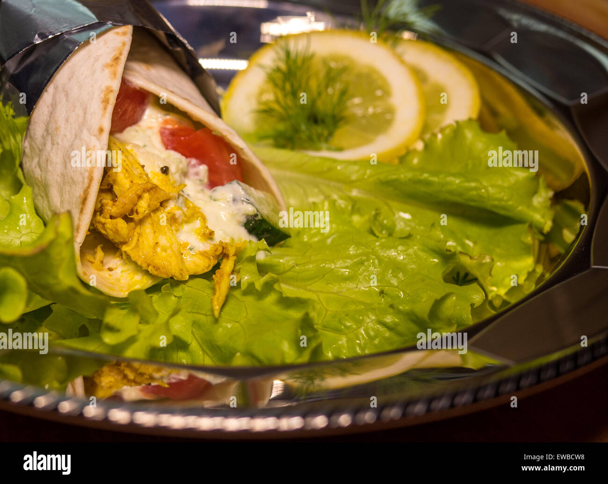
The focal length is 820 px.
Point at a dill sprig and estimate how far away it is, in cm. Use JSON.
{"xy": [302, 99], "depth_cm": 29.3}
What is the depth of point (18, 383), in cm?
17.5
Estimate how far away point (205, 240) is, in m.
0.218
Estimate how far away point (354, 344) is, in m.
0.210
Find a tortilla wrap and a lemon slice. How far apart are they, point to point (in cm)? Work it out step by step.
Tortilla wrap: at (89, 129), depth ≈ 20.8 cm
Lemon slice: at (366, 103), depth ≈ 29.0 cm
Difference across the image ≈ 7.9 cm
Depth difference = 29.0 - 20.8 = 8.2 cm
Distance = √(difference across the image² + depth difference²) = √(7.9² + 8.2²) = 11.4 cm
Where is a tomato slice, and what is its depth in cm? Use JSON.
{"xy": [203, 151], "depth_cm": 22.8}
